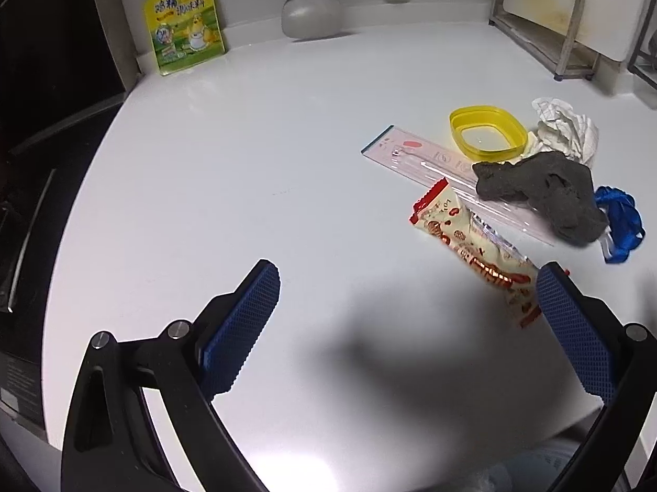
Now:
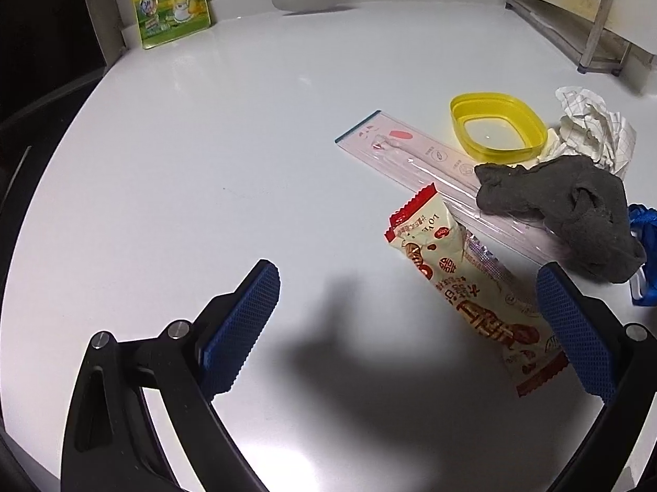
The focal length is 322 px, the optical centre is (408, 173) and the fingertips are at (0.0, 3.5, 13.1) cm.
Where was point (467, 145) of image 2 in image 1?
[465, 148]
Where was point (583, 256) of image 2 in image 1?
[557, 222]
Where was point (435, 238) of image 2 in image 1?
[449, 216]
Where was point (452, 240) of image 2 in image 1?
[461, 217]
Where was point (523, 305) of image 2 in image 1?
[516, 260]
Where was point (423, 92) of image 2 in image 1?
[424, 104]
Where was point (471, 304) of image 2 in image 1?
[479, 259]
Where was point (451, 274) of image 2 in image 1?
[463, 241]
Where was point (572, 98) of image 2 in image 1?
[545, 106]
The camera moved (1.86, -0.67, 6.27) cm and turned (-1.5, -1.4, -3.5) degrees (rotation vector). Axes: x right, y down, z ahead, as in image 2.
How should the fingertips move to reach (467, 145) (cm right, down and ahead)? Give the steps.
Match in image 1: (465, 148)
Lens distortion: small
Without the rotation = (465, 148) rotated by (1.5, 1.4, 3.5) degrees = (475, 143)
Parallax in x = 475 - 467 = 8 px, too small to triangulate
Estimated depth ≈ 23.0 cm
Right of the camera = (x - centre x) × depth / focal length = (467 - 408) × 23.0 / 322 = 4.2 cm
Down from the camera = (y - centre y) × depth / focal length = (145 - 173) × 23.0 / 322 = -2.0 cm
From the fingertips = (right, down, depth) - fingertips = (4.2, -2.0, 23.0) - (0.0, 3.5, 13.1) = (4.2, -5.5, 9.9) cm
Between the fingers? no
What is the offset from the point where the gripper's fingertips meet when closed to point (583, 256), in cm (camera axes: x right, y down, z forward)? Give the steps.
Match in image 1: (557, 222)
Lens distortion: too large to triangulate
Estimated depth ≈ 14.1 cm
Right of the camera ≈ 8.8 cm
Down from the camera ≈ 4.2 cm
From the fingertips = (right, down, depth) - fingertips = (8.8, 4.2, 14.1) - (0.0, 3.5, 13.1) = (8.8, 0.7, 1.0) cm
Between the fingers? no
